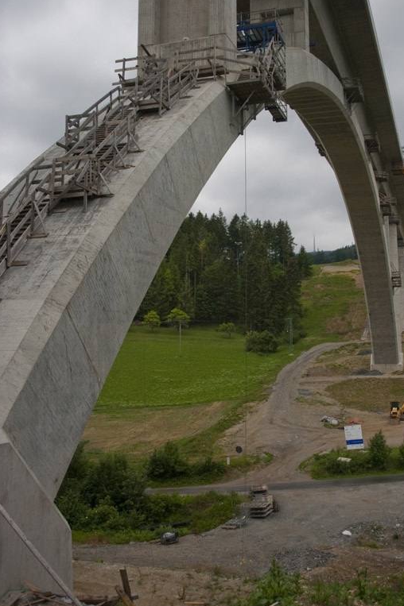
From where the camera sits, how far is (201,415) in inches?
1474

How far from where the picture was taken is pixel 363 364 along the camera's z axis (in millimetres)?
45757

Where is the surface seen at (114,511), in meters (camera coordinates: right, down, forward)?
(-2.69, 6.38, 18.68)

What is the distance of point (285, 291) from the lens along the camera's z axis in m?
77.8

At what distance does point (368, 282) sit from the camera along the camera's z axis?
36962mm

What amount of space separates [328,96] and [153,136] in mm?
13587

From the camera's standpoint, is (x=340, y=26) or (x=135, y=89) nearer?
(x=135, y=89)

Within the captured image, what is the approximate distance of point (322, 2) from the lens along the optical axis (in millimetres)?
21293

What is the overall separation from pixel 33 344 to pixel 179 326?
6349 cm

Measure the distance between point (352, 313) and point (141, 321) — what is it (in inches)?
1068

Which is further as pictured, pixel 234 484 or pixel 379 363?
pixel 379 363

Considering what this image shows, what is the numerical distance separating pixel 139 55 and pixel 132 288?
674 centimetres

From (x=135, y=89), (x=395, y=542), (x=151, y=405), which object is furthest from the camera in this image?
(x=151, y=405)

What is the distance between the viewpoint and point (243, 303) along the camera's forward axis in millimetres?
79432

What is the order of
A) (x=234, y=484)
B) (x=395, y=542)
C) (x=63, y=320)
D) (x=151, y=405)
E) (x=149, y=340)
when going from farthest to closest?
1. (x=149, y=340)
2. (x=151, y=405)
3. (x=234, y=484)
4. (x=395, y=542)
5. (x=63, y=320)

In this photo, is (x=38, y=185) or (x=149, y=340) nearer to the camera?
(x=38, y=185)

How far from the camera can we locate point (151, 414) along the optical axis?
128 feet

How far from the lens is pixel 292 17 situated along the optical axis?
18592mm

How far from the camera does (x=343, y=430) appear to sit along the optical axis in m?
30.3

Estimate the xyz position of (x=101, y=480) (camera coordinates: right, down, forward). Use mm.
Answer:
(-3349, 5908, 20297)

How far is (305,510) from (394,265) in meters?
28.5

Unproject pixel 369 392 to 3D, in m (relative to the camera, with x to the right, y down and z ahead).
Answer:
(10.61, 5.69, 37.72)

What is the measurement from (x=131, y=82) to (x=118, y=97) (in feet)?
2.24
